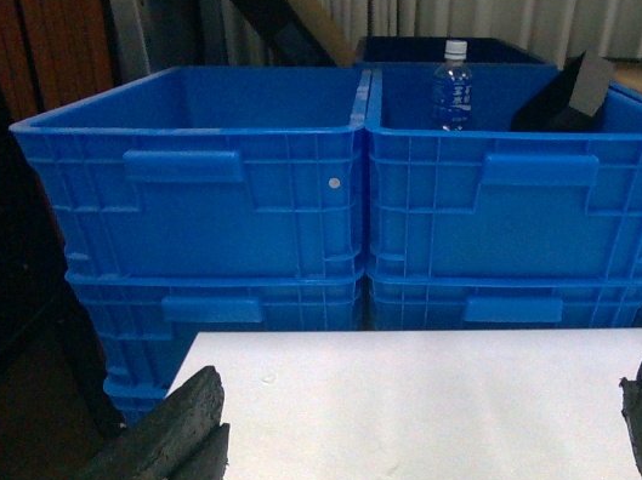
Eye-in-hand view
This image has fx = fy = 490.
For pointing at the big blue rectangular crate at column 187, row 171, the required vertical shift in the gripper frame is down.
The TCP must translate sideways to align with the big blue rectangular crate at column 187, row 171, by 184mm left.
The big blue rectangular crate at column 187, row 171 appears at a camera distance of 434mm.
